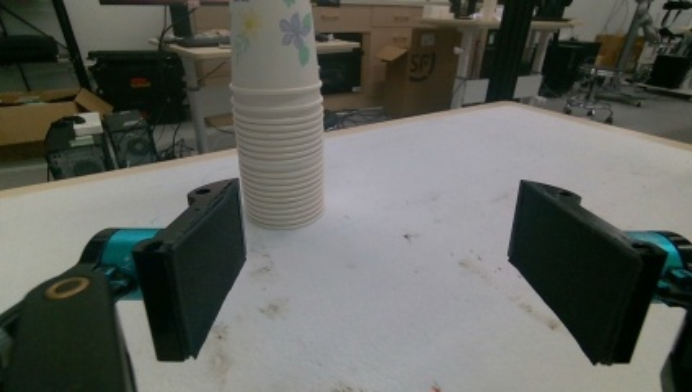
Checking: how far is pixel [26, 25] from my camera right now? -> About 224.8 centimeters from the camera.
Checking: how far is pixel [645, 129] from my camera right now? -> About 273.6 centimeters from the camera.
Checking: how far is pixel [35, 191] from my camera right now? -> About 34.8 centimeters from the camera.
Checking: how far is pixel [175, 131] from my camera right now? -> About 241.9 centimeters from the camera.
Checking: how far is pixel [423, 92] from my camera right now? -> About 272.5 centimeters from the camera.
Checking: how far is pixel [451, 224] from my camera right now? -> About 31.4 centimeters from the camera.
